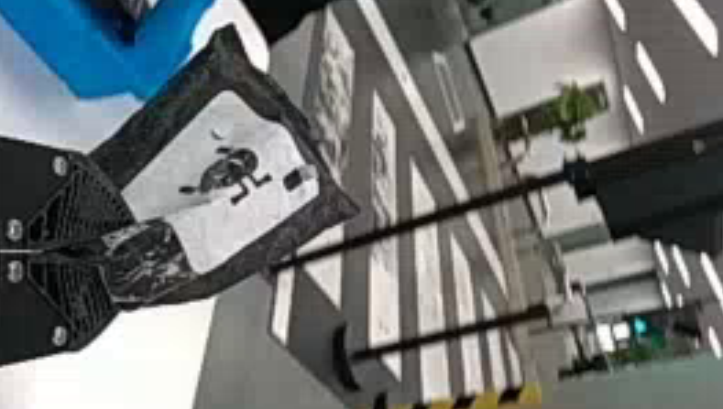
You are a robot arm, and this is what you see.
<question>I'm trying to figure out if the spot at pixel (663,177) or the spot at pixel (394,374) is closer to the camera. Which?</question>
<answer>The spot at pixel (663,177), I think.</answer>
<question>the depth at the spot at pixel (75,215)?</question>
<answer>It's 0.6 feet away.</answer>
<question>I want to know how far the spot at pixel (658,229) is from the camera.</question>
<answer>Looks like 6.0 feet.</answer>
